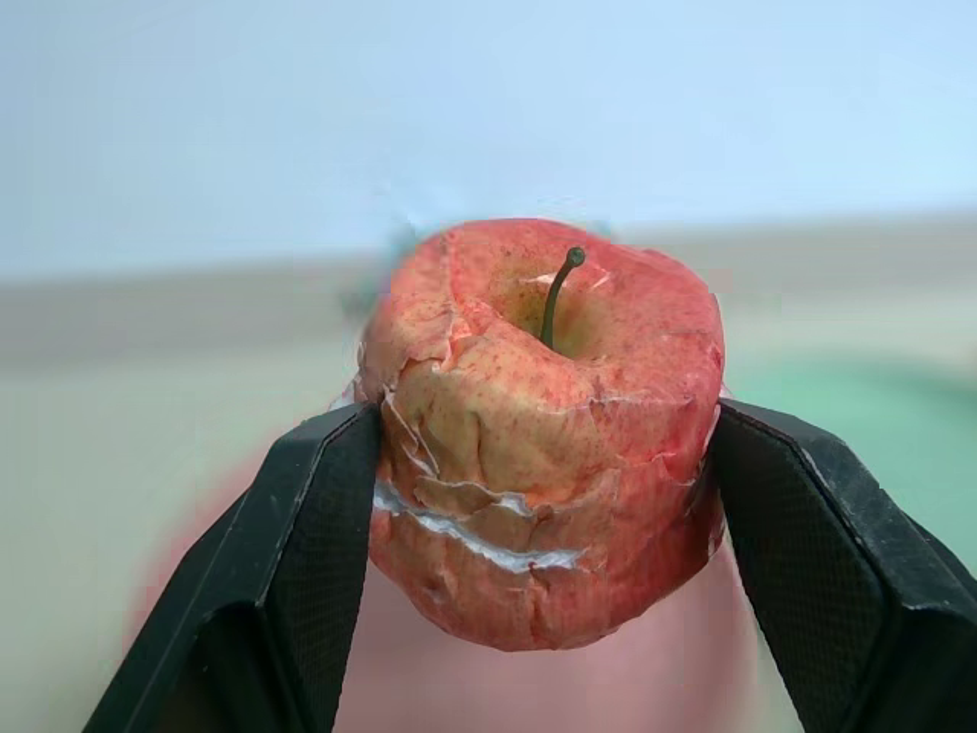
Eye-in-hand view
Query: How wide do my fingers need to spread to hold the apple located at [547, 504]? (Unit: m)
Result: Roughly 0.050 m
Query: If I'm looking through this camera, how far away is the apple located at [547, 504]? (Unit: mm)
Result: Roughly 82 mm
